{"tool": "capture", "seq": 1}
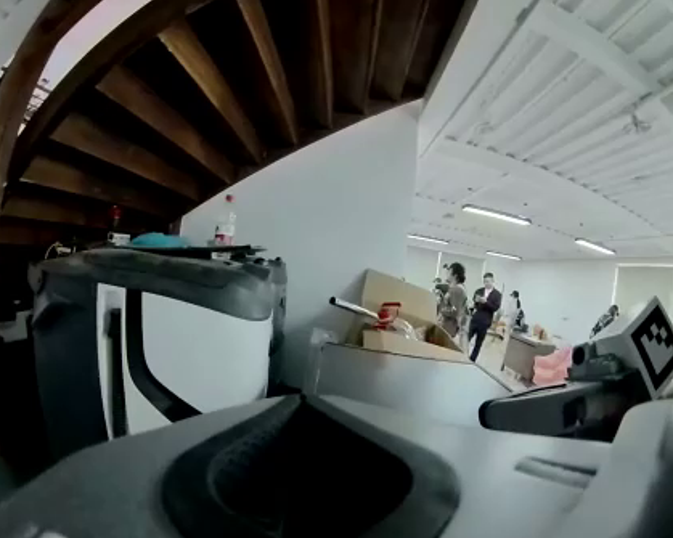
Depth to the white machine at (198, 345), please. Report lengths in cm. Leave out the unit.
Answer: 43.7
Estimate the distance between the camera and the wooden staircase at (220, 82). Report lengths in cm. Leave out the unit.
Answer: 89.4
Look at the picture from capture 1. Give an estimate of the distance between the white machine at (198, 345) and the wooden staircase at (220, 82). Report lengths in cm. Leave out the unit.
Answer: 116.5
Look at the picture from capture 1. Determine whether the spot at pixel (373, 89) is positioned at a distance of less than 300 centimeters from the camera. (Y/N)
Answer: Y.
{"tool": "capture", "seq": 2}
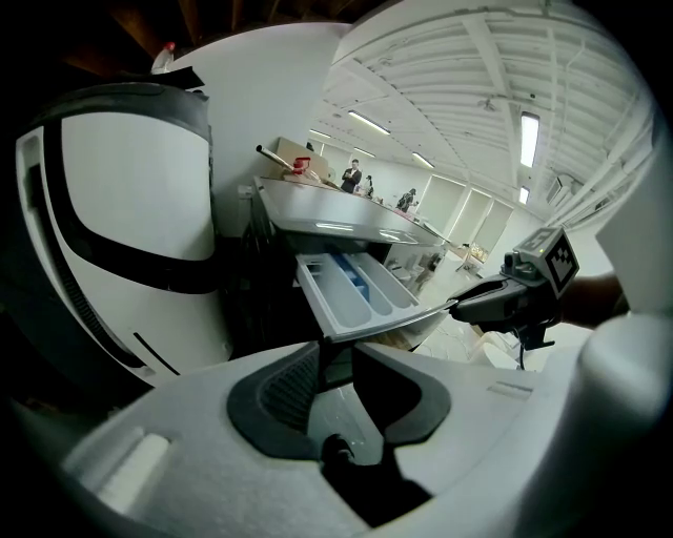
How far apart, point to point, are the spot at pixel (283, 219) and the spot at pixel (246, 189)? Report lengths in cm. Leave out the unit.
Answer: 110.3
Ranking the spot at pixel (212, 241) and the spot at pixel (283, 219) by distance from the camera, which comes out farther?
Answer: spot at pixel (212, 241)
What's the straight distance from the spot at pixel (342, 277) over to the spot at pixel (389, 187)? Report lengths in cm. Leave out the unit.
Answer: 671.7
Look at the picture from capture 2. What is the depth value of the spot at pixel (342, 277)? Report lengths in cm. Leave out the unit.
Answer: 19.5
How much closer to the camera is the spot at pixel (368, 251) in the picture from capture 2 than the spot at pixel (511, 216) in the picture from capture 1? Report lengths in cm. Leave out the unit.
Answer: 327.0
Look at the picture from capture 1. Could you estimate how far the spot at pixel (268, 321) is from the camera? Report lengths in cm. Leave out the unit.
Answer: 63.6
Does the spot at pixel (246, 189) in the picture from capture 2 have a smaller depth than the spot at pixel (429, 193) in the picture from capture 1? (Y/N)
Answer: Y.
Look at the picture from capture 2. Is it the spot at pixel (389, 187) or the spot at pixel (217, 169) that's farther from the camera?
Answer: spot at pixel (389, 187)
